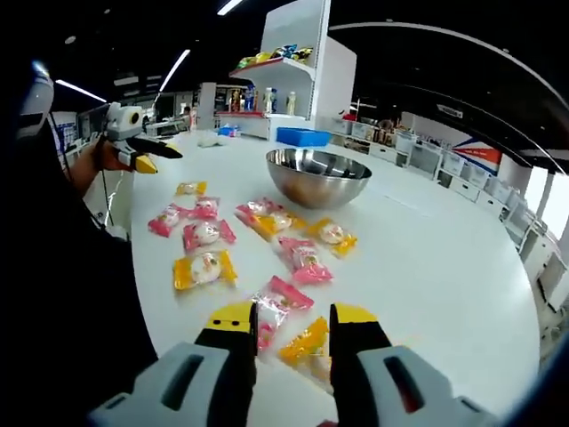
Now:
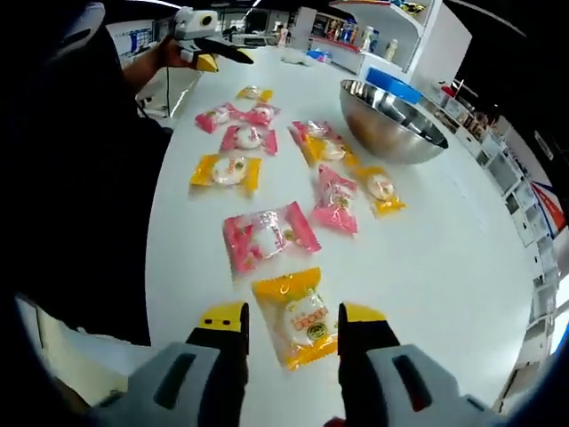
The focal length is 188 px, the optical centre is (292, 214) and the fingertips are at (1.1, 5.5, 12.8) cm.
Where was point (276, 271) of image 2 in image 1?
[289, 335]
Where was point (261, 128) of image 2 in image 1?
[212, 221]
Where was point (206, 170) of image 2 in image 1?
[185, 274]
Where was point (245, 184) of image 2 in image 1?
[225, 276]
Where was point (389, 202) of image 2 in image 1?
[345, 241]
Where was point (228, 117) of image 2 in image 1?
[178, 218]
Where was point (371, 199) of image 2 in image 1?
[329, 247]
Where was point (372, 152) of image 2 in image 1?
[310, 208]
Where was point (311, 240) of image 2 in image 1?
[303, 299]
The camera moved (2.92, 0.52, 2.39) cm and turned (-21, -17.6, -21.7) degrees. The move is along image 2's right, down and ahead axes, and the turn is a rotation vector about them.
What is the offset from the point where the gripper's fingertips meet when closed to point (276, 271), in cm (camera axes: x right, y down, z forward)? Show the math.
Match in image 1: (289, 335)
Lens distortion: too large to triangulate
Depth ≈ 15.0 cm
Right of the camera ≈ -1.3 cm
Down from the camera ≈ 4.8 cm
Offset = (right, down, depth) - fingertips = (-1.3, 4.8, 15.0) - (1.1, 5.5, 12.8) = (-2.4, -0.7, 2.2) cm
Between the fingers? no
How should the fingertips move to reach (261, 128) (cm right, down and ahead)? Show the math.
Match in image 1: (212, 221)
Lens distortion: too large to triangulate
Depth ≈ 26.2 cm
Right of the camera ≈ -4.7 cm
Down from the camera ≈ -13.0 cm
Offset = (right, down, depth) - fingertips = (-4.7, -13.0, 26.2) - (1.1, 5.5, 12.8) = (-5.8, -18.5, 13.4) cm
Between the fingers? no
